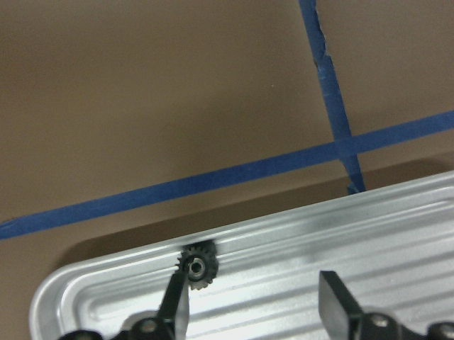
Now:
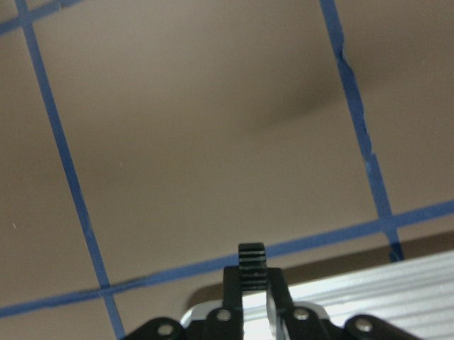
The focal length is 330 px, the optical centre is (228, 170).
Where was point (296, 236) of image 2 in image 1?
[225, 166]
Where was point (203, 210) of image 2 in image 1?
[95, 127]
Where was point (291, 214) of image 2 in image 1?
[220, 135]
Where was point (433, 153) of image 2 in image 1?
[400, 58]
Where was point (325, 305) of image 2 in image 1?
[262, 265]
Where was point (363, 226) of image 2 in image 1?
[315, 151]
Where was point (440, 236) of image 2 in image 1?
[411, 164]
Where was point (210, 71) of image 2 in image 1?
out of view
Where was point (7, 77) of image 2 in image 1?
out of view
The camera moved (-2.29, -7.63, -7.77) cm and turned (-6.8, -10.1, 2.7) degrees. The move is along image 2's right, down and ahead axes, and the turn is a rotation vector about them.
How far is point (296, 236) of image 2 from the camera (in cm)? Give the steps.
In image 1: (225, 166)
Lens distortion: small
With the camera's turn undone = (225, 166) rotated by (6.8, 10.1, -2.7) degrees = (283, 125)
Disparity in y = 125 - 236 = -111 px
Pixels from centre = 125 - 170 = -45 px
Depth = (focal length · move down - pixels from centre · move ahead) / disparity = (330 · (-7.63) - (-45) · (-7.77)) / (-111) = (-2517.9 - 349.65) / (-111) = -2867.55 / (-111) = 25.8 cm
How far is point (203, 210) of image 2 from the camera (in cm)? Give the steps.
In image 1: (95, 127)
Lens distortion: small
With the camera's turn undone = (95, 127) rotated by (6.8, 10.1, -2.7) degrees = (154, 95)
Disparity in y = 95 - 210 = -115 px
Pixels from centre = 95 - 170 = -75 px
Depth = (focal length · move down - pixels from centre · move ahead) / disparity = (330 · (-7.63) - (-75) · (-7.77)) / (-115) = (-2517.9 - 582.75) / (-115) = -3100.65 / (-115) = 27.0 cm
